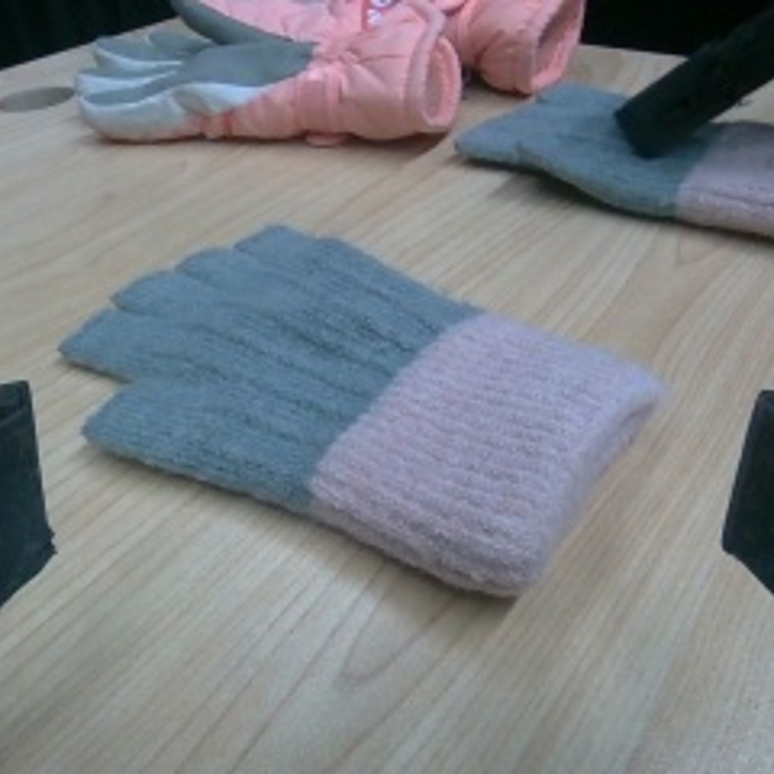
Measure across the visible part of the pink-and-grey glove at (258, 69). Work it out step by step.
Actual size ≈ 20.2 cm
Edge pixels: (81, 72), (455, 67)
Apparent size = √((455 − 81)² + (72 − 67)²) = 374 px
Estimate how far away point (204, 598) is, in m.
0.149
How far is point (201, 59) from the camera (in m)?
0.352
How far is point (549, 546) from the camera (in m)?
0.137
